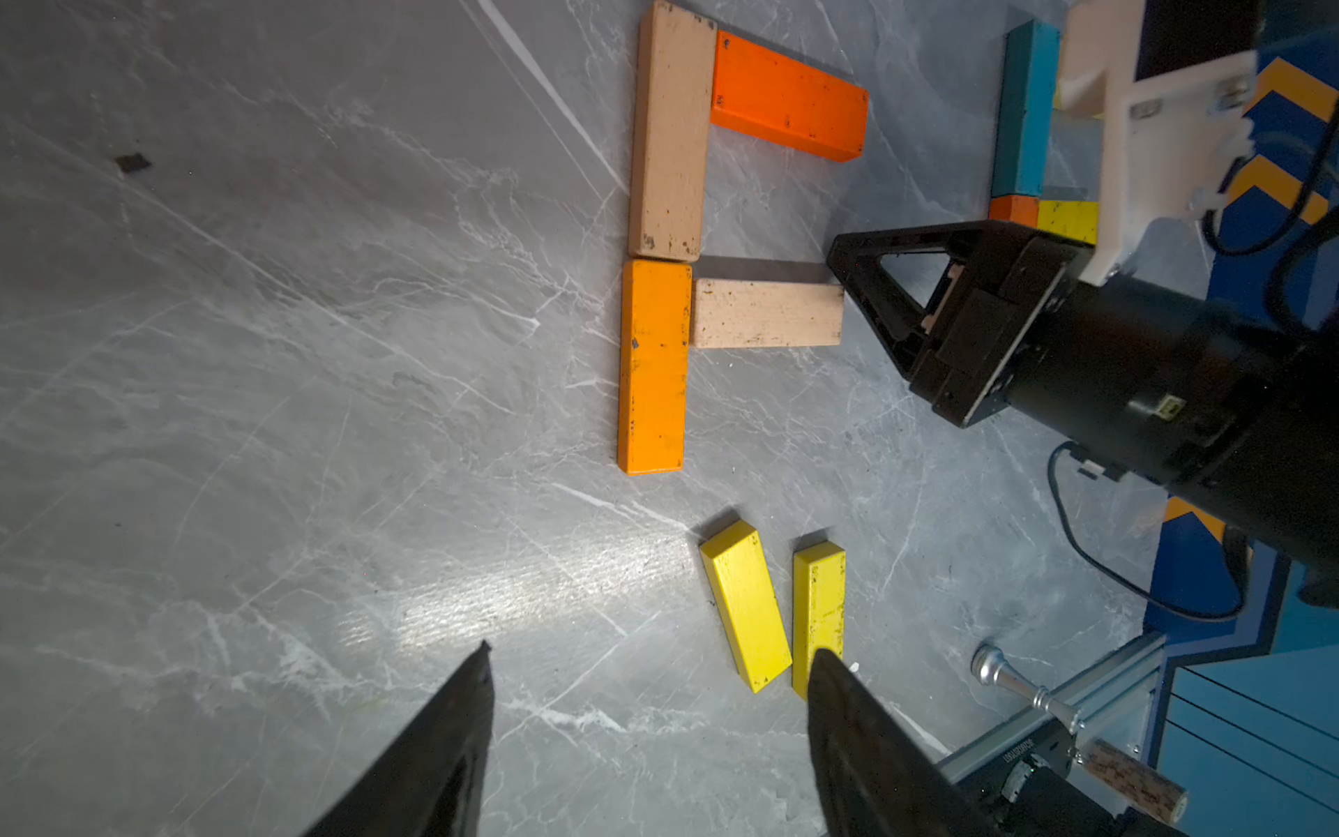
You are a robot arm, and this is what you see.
What's the distance from my viewpoint to the pale upright plank @ [670, 131]? [cm] Just the number. -> 19.1
What's the distance from my viewpoint to the amber plank @ [651, 361]? [cm] Just the number. -> 20.4
What would you say the width of the amber plank @ [651, 361] is? [cm] Just the number. -> 3.1
